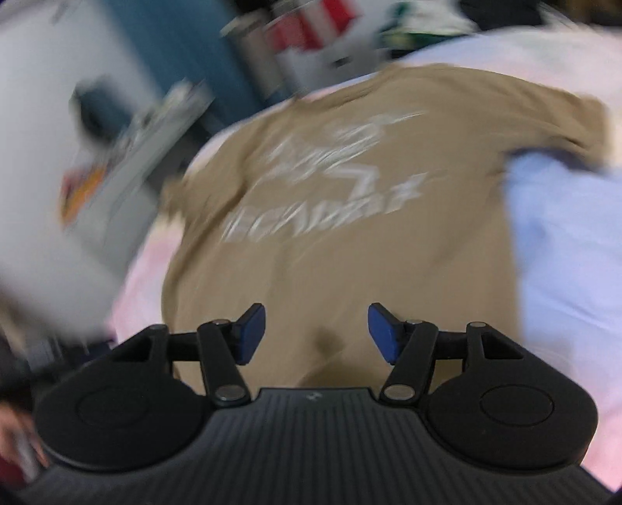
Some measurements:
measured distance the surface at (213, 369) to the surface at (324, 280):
19 cm
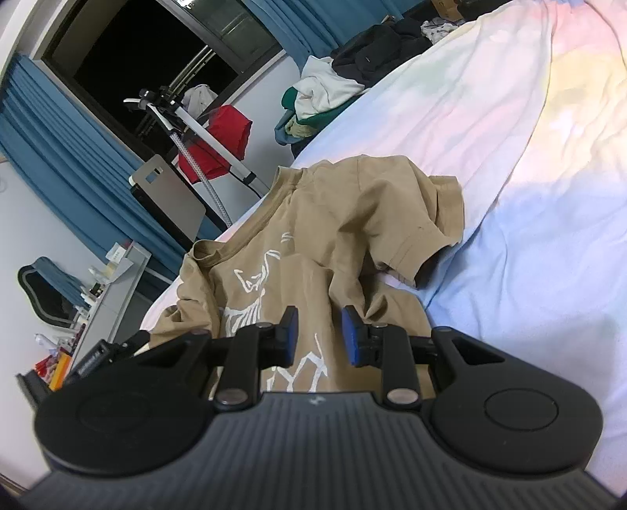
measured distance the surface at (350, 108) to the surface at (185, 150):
78 cm
